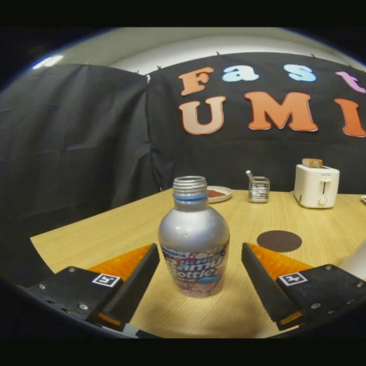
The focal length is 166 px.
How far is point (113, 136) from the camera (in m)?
0.982
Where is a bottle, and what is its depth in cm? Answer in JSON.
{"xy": [193, 239], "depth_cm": 14.2}
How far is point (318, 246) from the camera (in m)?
0.263
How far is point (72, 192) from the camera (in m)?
0.825
